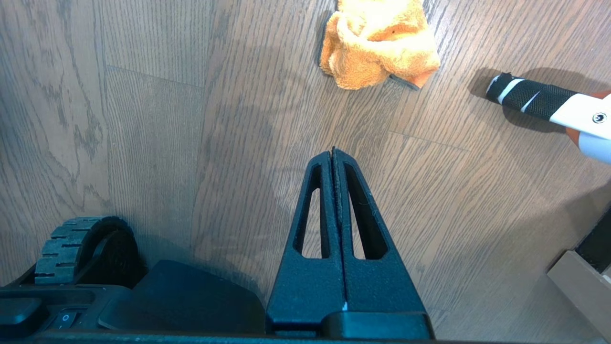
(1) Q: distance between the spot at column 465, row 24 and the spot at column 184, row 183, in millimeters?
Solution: 438
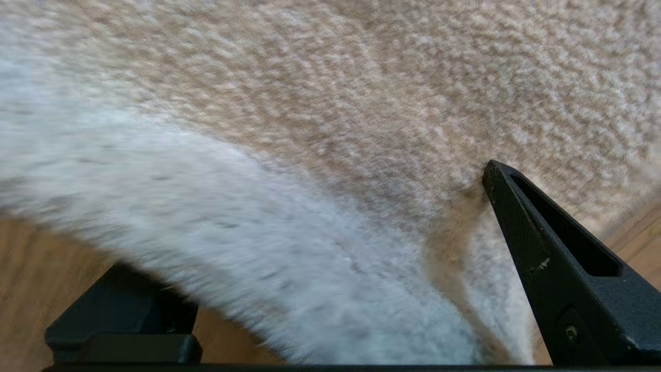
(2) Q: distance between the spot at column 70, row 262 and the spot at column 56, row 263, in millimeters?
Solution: 7
